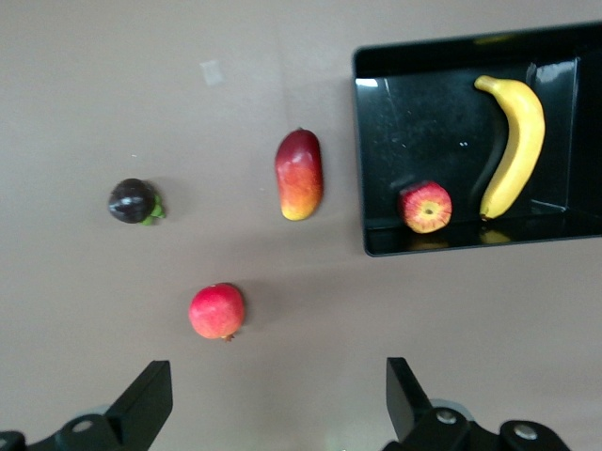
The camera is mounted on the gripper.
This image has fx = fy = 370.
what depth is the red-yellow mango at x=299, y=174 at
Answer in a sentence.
I'd estimate 18.4 inches.
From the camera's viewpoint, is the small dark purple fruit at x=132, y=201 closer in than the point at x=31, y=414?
Yes.
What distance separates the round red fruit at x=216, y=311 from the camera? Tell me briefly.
Approximately 20.1 inches.
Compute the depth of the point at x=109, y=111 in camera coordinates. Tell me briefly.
19.9 inches, roughly.
